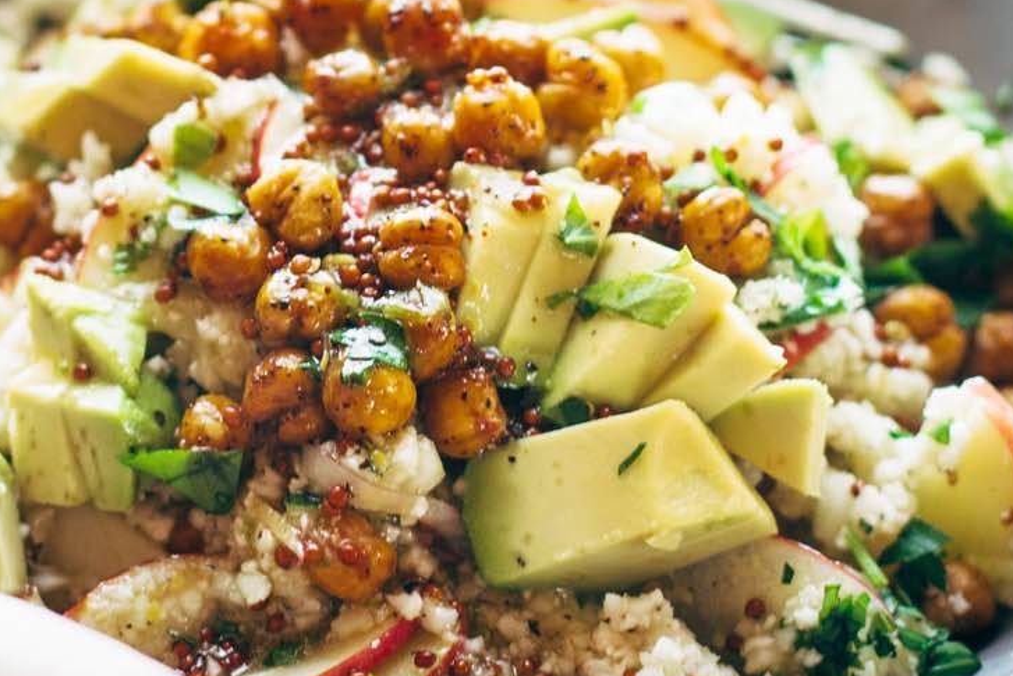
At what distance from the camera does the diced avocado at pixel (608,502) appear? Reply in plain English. The diced avocado at pixel (608,502) appears at a camera distance of 0.380 m.
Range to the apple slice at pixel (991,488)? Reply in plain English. The distance from the camera to the apple slice at pixel (991,488) comes out to 0.400 m.
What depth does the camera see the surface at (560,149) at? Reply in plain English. The distance from the camera to the surface at (560,149) is 0.413 m.
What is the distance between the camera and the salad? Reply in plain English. Measured from the camera, the salad is 0.389 m away.
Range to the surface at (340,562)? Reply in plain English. In camera coordinates, the surface at (340,562) has a depth of 0.378 m.
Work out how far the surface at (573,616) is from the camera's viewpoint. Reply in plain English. From the viewpoint of this photo, the surface at (573,616) is 0.388 m away.
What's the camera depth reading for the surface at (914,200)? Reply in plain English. Along the camera's viewing axis, the surface at (914,200) is 0.441 m out.
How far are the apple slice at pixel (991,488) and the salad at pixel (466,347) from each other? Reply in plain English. The apple slice at pixel (991,488) and the salad at pixel (466,347) sit about 0.067 m from each other.
